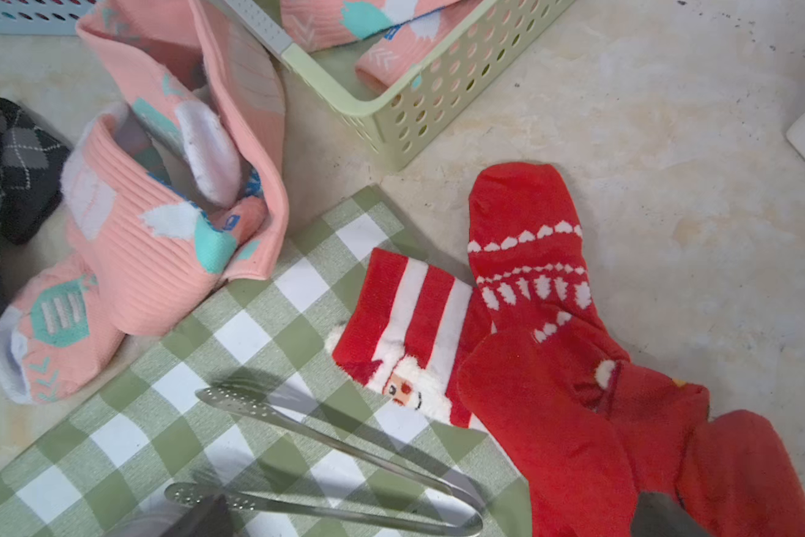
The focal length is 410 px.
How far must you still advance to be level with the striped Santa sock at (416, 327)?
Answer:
Around 14 cm forward.
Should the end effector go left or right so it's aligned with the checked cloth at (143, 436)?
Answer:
Left.
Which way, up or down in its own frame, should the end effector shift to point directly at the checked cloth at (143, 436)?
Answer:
Go down.
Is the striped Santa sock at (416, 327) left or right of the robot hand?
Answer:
Looks like left.
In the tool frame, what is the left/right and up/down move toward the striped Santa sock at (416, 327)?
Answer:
Move 1 cm left and 5 cm down.
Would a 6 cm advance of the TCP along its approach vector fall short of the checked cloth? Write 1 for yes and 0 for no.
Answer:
1
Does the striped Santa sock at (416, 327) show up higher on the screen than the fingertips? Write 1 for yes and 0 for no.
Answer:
1.
